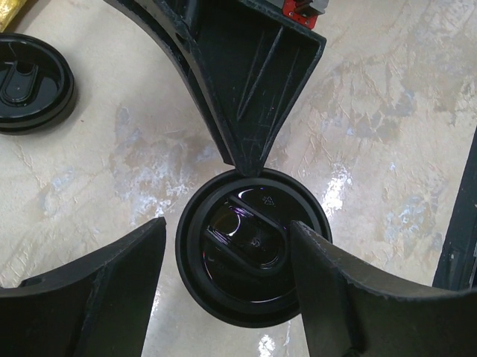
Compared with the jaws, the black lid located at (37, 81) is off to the left.
